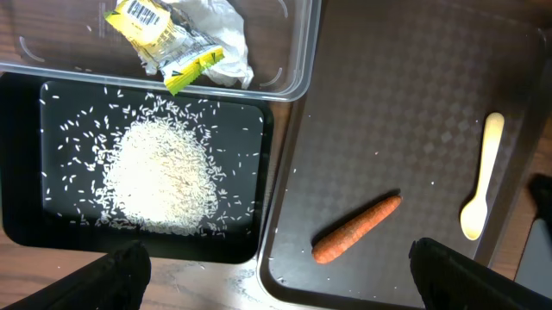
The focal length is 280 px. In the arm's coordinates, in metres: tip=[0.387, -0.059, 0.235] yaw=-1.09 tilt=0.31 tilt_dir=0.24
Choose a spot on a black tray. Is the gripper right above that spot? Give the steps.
Black tray: pixel (35, 226)
Spot straight below the gripper: (261, 152)
Error right in the image ≈ -0.260 m
Error up in the image ≈ -0.086 m
Image right, in the arm's axes = (cos(yaw), sin(yaw)) = (cos(-1.09), sin(-1.09)) = (0.462, -0.887)
Image up, in the arm's axes = (-sin(yaw), cos(yaw)) = (0.887, 0.462)
Move = error right · image right + error up · image up = -0.260 · (0.462, -0.887) + (-0.086) · (0.887, 0.462) = (-0.196, 0.191) m
New position = tip + move = (0.387, -0.059) + (-0.196, 0.191) = (0.191, 0.132) m
Distance to move = √((-0.196)² + 0.191²) = 0.274 m
Lined up (within 0.02 m)? 0.274 ≥ 0.02, so no
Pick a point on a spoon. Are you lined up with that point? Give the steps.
Spoon: pixel (474, 211)
Spot straight below the gripper: (261, 152)
Error right in the image ≈ 0.272 m
Error up in the image ≈ -0.075 m
Image right, in the arm's axes = (cos(yaw), sin(yaw)) = (cos(-1.09), sin(-1.09)) = (0.462, -0.887)
Image up, in the arm's axes = (-sin(yaw), cos(yaw)) = (0.887, 0.462)
Move = error right · image right + error up · image up = 0.272 · (0.462, -0.887) + (-0.075) · (0.887, 0.462) = (0.059, -0.276) m
New position = tip + move = (0.387, -0.059) + (0.059, -0.276) = (0.446, -0.335) m
Distance to move = √(0.059² + (-0.276)²) = 0.282 m
Lined up (within 0.02 m)? 0.282 ≥ 0.02, so no
